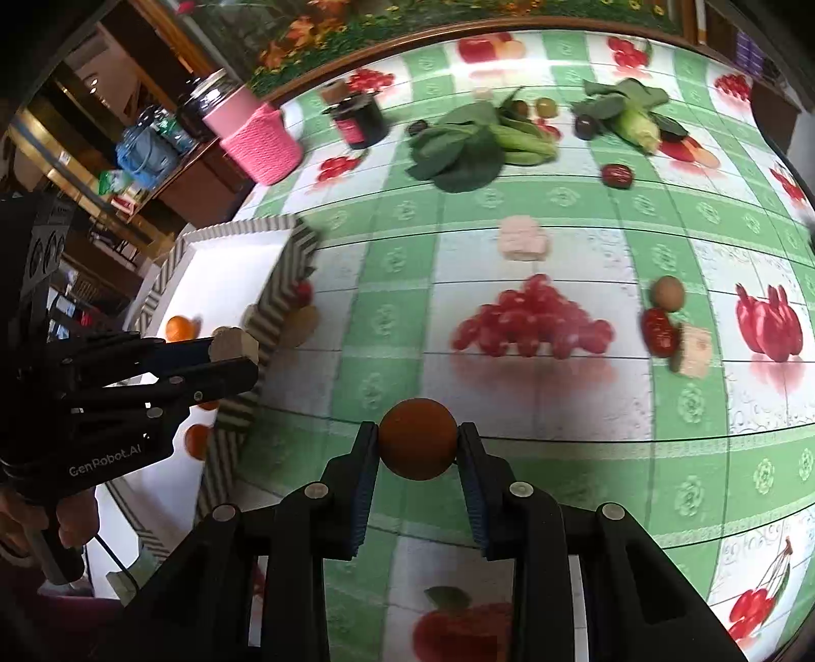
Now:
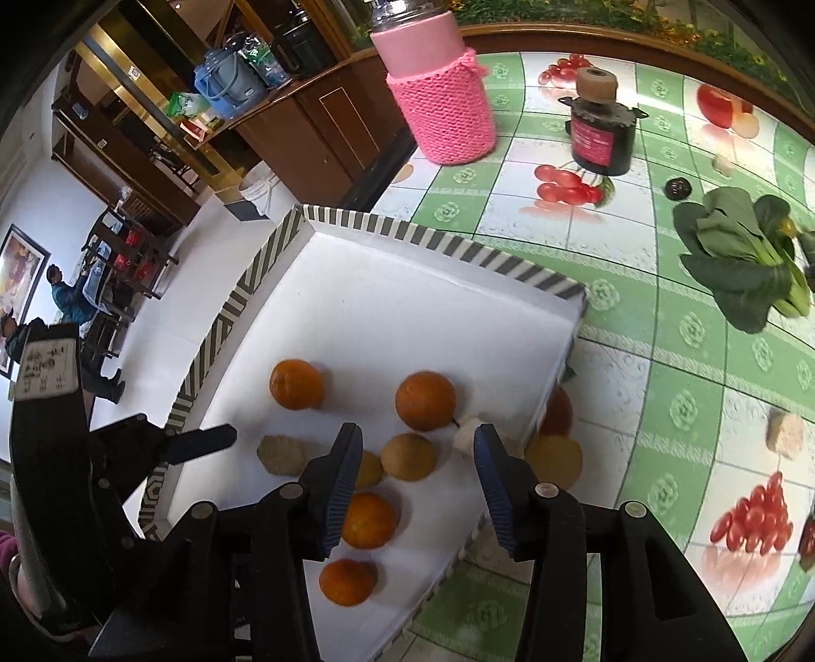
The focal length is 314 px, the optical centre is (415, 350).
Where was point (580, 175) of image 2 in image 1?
[348, 155]
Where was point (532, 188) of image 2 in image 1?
[314, 178]
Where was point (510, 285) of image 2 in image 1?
[277, 235]
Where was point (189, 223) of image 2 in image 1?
[135, 296]
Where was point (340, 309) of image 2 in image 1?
[205, 287]
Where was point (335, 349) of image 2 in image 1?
[202, 309]
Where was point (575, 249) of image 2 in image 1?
[329, 201]
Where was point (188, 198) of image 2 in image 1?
[130, 273]
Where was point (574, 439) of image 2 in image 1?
[314, 305]
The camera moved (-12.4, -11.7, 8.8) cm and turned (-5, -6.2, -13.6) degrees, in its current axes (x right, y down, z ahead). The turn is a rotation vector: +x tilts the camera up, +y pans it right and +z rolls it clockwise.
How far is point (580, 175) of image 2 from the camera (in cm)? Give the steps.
In image 1: (348, 155)
Lens distortion: too large to triangulate
Estimated depth: about 20.5 cm
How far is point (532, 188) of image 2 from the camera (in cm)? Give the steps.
In image 1: (314, 178)
Lens distortion: too large to triangulate
Estimated depth: about 21.5 cm
